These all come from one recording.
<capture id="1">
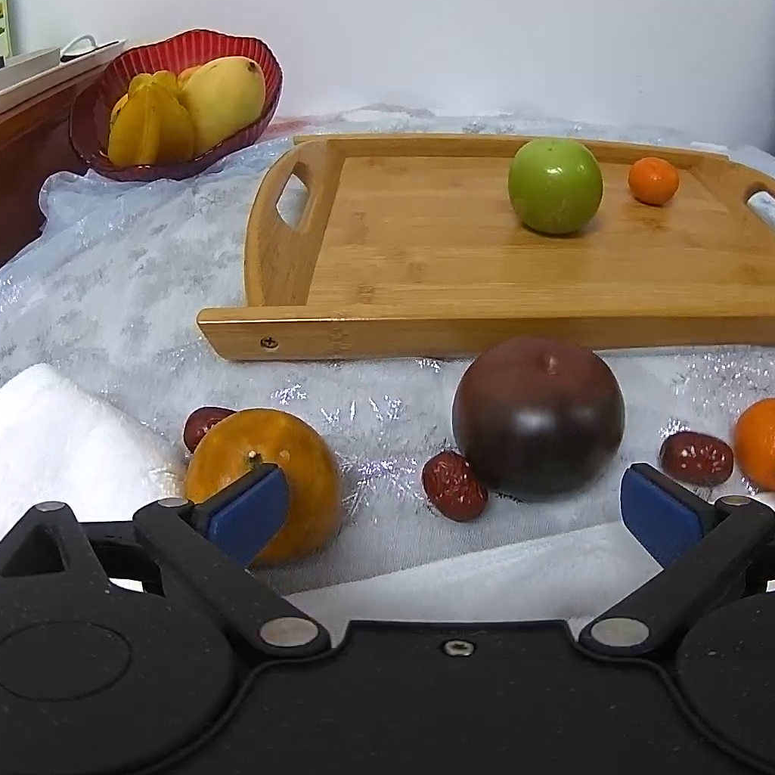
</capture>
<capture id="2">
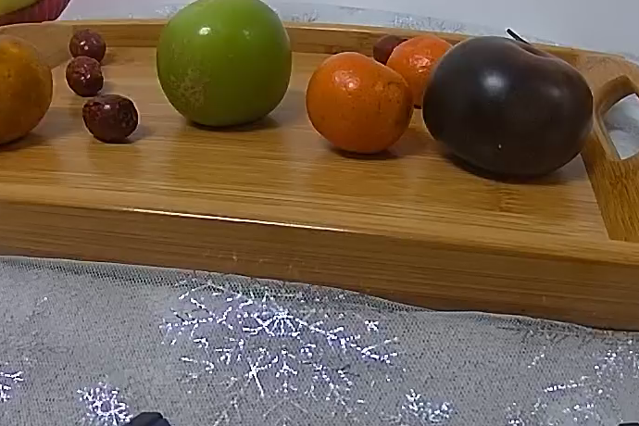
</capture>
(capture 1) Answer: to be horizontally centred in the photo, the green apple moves left.
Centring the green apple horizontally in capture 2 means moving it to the right.
